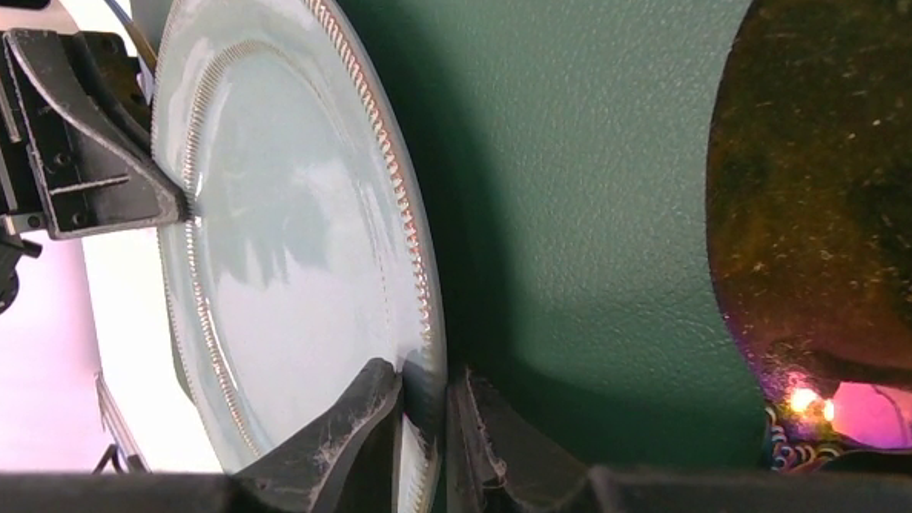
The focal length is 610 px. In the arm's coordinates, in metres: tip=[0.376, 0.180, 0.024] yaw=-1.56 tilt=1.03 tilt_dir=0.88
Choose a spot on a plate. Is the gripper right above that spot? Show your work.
Plate: pixel (303, 269)
Spot straight below the gripper: (466, 359)
Offset right in the image: about -0.076 m
Offset up in the image: about 0.011 m
Image right, in the arm's axes = (cos(yaw), sin(yaw)) = (cos(-1.56), sin(-1.56)) = (0.011, -1.000)
Image up, in the arm's axes = (-sin(yaw), cos(yaw)) = (1.000, 0.011)
Move = offset right * image right + offset up * image up = -0.076 * (0.011, -1.000) + 0.011 * (1.000, 0.011) = (0.010, 0.076) m
Target = tip + move = (0.376, 0.180) + (0.010, 0.076) = (0.386, 0.256) m
Length of the move = sqrt(0.010^2 + 0.076^2) = 0.077 m
Lined up (within 0.02 m)? 0.077 >= 0.02, so no
